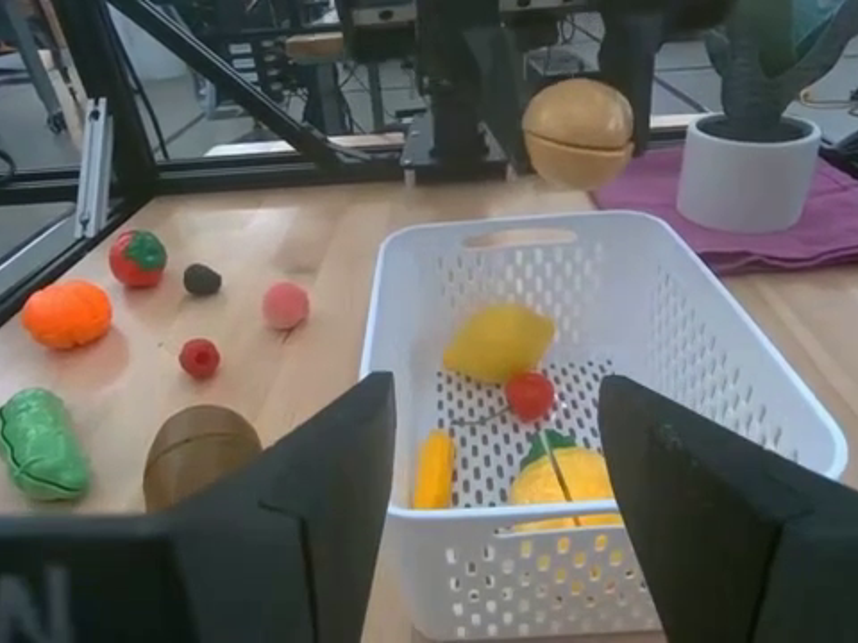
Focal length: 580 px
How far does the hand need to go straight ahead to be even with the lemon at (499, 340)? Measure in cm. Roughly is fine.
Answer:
Around 20 cm to go.
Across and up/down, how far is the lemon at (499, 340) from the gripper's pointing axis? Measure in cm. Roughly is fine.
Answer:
Move 2 cm right and 7 cm down.
